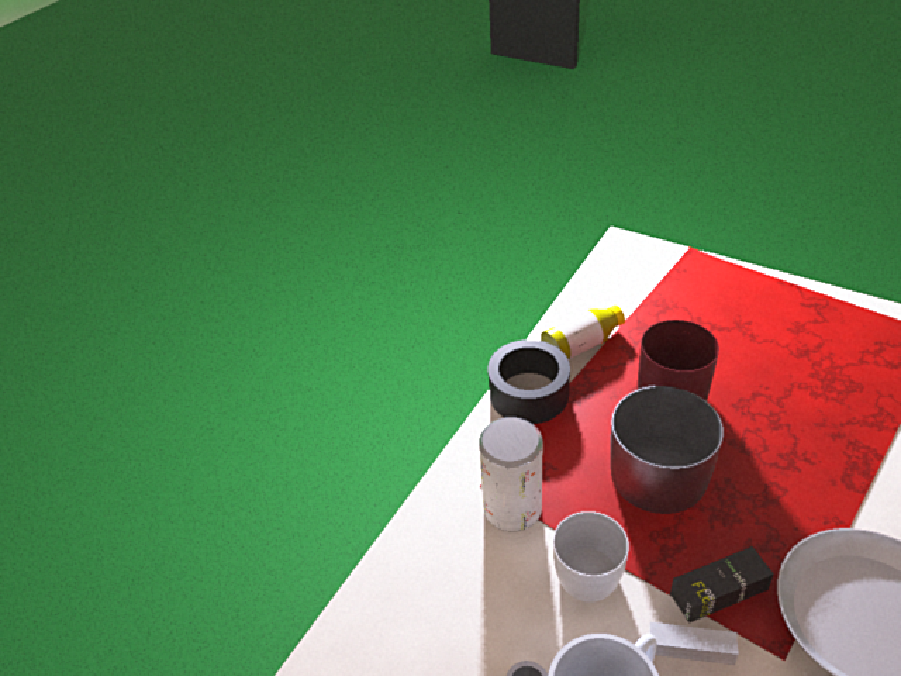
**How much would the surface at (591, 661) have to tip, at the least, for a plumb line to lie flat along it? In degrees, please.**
0°

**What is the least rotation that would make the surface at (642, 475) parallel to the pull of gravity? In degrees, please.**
1°

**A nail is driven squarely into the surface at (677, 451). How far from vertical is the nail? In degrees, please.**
1°

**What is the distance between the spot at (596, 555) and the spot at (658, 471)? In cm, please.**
11 centimetres

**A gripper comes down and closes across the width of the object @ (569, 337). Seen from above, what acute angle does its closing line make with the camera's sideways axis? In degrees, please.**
62°

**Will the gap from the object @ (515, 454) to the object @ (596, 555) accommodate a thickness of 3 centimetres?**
yep

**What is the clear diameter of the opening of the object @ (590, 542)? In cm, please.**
7 centimetres

